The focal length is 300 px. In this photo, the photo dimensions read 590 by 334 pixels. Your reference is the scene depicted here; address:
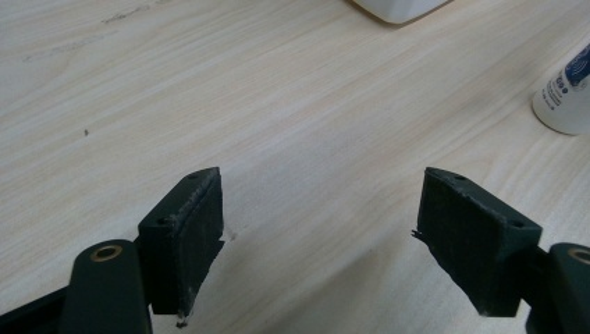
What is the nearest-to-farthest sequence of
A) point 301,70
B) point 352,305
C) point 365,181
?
point 352,305 < point 365,181 < point 301,70

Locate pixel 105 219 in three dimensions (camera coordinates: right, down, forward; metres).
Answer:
(-0.077, 0.021, 0.122)

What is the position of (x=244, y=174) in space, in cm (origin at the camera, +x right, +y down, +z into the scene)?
(-2.3, 0.3, 13.5)

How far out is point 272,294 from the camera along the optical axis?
0.112m

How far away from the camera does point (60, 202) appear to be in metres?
0.124

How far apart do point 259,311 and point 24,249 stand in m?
0.093

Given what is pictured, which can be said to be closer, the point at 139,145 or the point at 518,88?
the point at 139,145

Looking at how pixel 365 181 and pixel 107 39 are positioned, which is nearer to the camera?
pixel 365 181

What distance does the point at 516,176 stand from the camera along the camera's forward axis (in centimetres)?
14.4

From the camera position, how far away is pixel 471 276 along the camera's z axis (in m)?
0.075

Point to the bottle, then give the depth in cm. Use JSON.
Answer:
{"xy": [567, 89], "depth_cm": 14.4}

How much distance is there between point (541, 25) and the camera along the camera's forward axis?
0.201 meters

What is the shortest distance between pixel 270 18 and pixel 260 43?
0.024 m

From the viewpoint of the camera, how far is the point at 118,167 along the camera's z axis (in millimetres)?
133

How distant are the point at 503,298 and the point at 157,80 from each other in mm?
169

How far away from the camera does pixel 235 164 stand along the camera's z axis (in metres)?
0.138

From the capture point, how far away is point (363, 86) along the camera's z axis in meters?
0.165

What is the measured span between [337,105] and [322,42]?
0.048m
